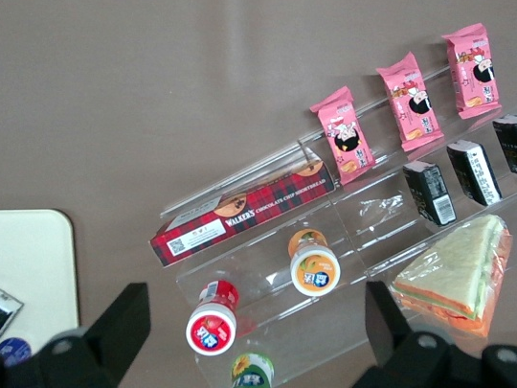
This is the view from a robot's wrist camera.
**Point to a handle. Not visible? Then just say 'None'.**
None

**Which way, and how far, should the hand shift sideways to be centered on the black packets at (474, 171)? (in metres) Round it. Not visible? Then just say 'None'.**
0.23 metres right.

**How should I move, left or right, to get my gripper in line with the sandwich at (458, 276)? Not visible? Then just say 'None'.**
Right.

